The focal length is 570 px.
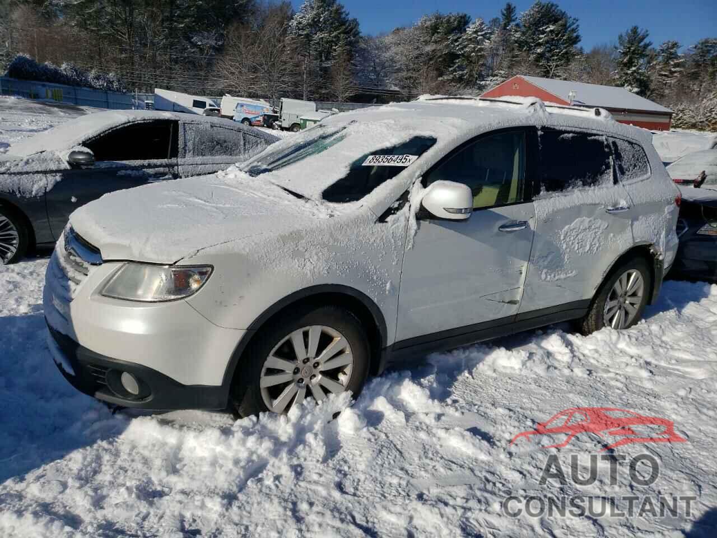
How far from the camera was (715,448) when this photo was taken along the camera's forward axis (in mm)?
3195

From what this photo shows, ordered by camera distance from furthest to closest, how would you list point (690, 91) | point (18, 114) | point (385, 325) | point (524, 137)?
point (690, 91), point (18, 114), point (524, 137), point (385, 325)

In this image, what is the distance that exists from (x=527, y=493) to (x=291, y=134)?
3.32 meters

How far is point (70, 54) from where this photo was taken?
206ft

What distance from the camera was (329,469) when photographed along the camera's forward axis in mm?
2738

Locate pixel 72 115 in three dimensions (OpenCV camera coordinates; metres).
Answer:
(-14.64, -7.87, 29.02)

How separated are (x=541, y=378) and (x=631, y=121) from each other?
188 feet

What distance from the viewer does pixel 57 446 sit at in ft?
9.23

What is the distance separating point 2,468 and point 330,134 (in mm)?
2777

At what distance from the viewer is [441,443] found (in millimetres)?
3018

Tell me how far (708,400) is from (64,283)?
400cm

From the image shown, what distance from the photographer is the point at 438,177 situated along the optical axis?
336cm

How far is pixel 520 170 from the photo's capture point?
149 inches

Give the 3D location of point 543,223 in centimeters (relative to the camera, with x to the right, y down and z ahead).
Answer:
(125, -30, 383)

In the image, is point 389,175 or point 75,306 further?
point 389,175

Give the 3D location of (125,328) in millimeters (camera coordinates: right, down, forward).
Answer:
(-1050, 267, 2557)

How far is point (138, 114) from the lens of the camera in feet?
20.4

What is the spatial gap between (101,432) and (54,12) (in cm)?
8176

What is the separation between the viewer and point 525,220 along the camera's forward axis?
3.72 meters

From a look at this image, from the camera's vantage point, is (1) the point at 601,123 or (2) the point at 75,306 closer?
(2) the point at 75,306

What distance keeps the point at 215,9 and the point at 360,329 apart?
261 feet

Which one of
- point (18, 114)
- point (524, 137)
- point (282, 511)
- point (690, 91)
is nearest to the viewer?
point (282, 511)

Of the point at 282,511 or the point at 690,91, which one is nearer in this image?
the point at 282,511
